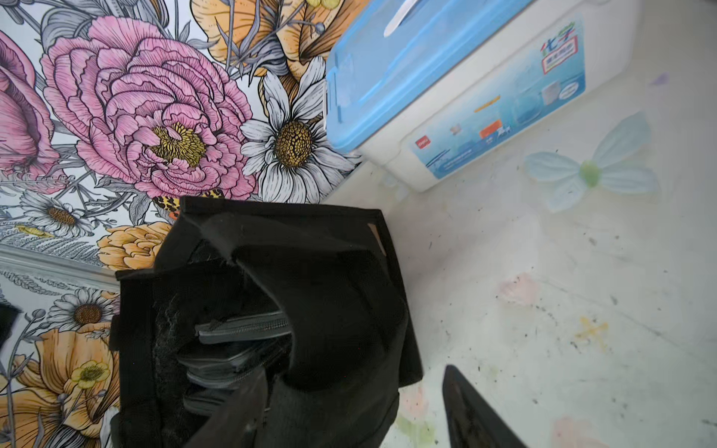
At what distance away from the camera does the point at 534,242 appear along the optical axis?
0.287 meters

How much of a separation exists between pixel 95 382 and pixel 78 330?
12.5cm

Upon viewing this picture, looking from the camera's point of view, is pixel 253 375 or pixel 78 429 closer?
pixel 253 375

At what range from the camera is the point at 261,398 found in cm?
8.6

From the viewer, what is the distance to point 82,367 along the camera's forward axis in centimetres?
57.8

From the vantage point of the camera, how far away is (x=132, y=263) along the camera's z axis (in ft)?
2.345

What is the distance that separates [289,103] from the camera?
494mm

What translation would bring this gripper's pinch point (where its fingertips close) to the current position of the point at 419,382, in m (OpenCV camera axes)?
(0.084, 0.124, 0.220)

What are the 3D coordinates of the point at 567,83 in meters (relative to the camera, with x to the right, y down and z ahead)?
(0.241, -0.157, 0.280)

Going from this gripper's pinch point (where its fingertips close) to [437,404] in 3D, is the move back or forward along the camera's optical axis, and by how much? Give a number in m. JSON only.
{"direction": "forward", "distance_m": 0.196}

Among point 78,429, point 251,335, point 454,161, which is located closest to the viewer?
point 251,335

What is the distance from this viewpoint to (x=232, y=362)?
23.3 centimetres

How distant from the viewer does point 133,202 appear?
0.581 metres

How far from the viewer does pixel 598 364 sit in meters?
0.220

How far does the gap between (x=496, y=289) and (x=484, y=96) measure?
206 mm

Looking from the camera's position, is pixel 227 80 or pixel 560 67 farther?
pixel 227 80

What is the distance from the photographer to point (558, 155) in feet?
0.991

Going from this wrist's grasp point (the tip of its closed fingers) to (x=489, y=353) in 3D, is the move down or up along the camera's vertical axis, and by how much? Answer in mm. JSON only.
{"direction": "down", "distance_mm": 72}

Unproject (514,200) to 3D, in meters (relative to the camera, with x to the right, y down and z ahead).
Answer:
(0.206, -0.039, 0.318)

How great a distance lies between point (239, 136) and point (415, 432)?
1.836 feet

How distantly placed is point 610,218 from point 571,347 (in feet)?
0.411

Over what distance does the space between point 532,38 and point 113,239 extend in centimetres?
90.0

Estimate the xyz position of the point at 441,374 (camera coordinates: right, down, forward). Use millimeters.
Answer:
(108, 157, 301)

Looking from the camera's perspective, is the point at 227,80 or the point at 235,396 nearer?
the point at 235,396

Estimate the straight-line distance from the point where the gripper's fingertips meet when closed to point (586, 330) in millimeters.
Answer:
259

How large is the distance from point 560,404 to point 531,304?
84 mm

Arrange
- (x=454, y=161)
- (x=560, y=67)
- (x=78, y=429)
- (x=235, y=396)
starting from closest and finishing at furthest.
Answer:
(x=235, y=396), (x=560, y=67), (x=454, y=161), (x=78, y=429)
